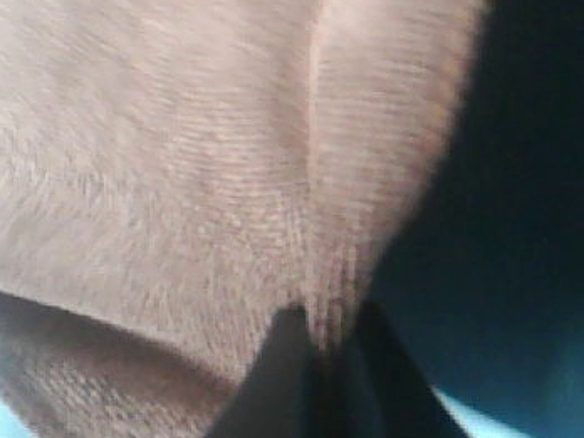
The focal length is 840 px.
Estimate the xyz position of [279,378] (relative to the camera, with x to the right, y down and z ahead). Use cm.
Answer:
(-0.1, 1.8, 9.6)

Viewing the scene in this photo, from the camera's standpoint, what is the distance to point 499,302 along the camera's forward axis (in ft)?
0.499

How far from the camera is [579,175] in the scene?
0.135 m

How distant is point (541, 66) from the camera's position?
0.431 ft

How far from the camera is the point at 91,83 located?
0.587ft

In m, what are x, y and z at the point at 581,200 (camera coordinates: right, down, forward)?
(0.047, -0.003, 0.137)

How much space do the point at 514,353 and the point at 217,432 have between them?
0.083 meters

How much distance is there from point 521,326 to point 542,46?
0.168 feet

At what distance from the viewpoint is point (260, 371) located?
0.322ft

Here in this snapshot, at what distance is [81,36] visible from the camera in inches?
7.05

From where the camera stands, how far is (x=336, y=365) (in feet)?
0.333

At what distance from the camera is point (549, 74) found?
5.16 inches

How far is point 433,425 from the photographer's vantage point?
8.6 centimetres

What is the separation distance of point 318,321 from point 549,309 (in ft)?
0.182

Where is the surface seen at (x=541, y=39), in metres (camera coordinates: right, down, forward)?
(0.039, -0.028, 0.130)
